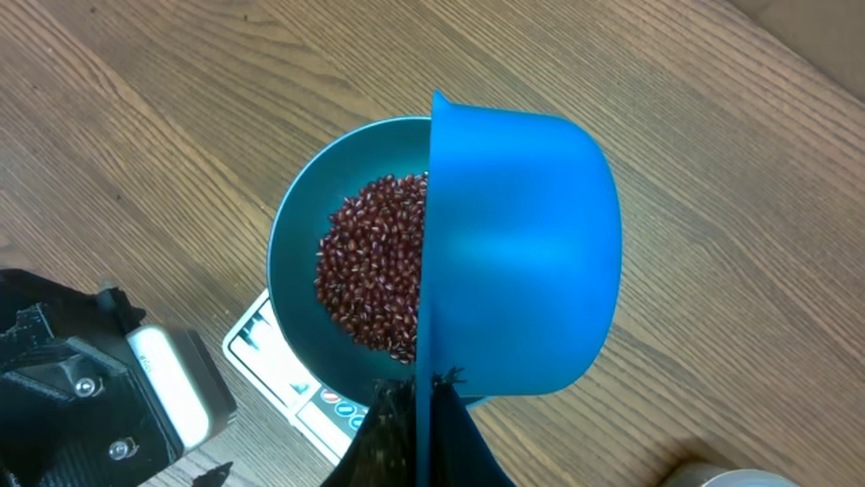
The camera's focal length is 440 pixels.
how far is the small blue scoop at (521, 268) off the gripper centerline, left or right?
Right 2.1cm
I want to know the distance between the gripper fingertips and the white scale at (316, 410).
25.9cm
Could you estimate how far the small blue scoop at (521, 268) is from the camera?
9.8cm
